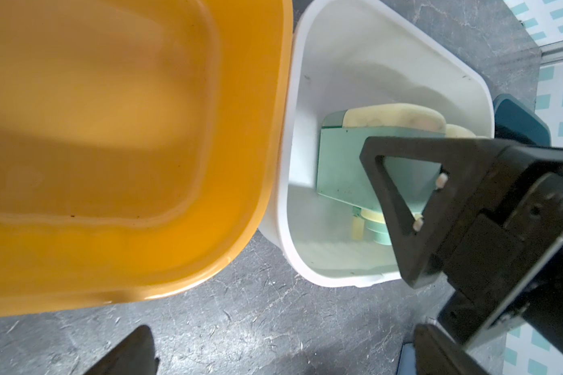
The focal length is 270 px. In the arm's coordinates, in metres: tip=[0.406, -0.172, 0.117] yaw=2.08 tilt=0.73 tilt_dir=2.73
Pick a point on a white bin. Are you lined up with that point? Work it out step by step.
White bin: pixel (365, 59)
Where the gripper would land if lowered straight down: (192, 265)
Gap right in the picture ≈ 0.129 m
Gap up in the picture ≈ 0.140 m
Picture right, in the arm's axes = (cos(yaw), sin(yaw)) = (cos(2.08), sin(2.08)) = (-0.487, 0.873)
Picture up, in the arm's axes = (-sin(yaw), cos(yaw)) = (-0.873, -0.487)
Move = gap right × picture right + gap up × picture up = 0.129 × (-0.487, 0.873) + 0.140 × (-0.873, -0.487) = (-0.185, 0.044) m
New position = tip + move = (0.406, -0.172) + (-0.185, 0.044) = (0.221, -0.128) m
Distance to move = √((-0.185)² + 0.044²) = 0.190 m
Lined up (within 0.02 m)? 0.190 ≥ 0.02, so no
